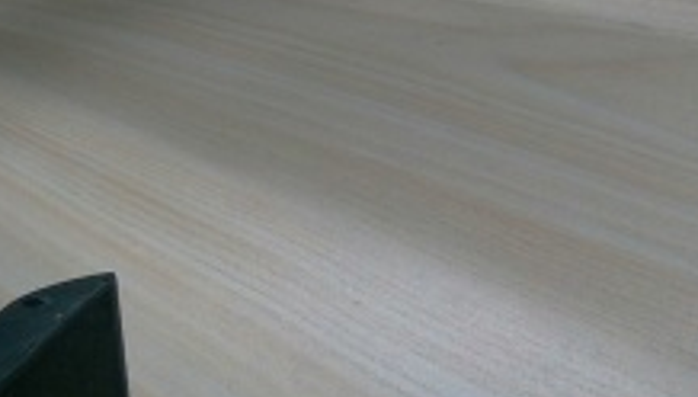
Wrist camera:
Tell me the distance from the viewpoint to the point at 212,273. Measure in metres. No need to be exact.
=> 0.17 metres
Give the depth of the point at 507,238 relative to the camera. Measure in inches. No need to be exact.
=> 6 inches
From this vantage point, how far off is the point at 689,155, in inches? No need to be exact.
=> 7 inches
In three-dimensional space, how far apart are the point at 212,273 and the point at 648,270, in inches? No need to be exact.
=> 4 inches
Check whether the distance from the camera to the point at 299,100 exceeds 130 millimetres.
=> yes
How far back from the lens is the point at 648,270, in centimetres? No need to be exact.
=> 14 centimetres
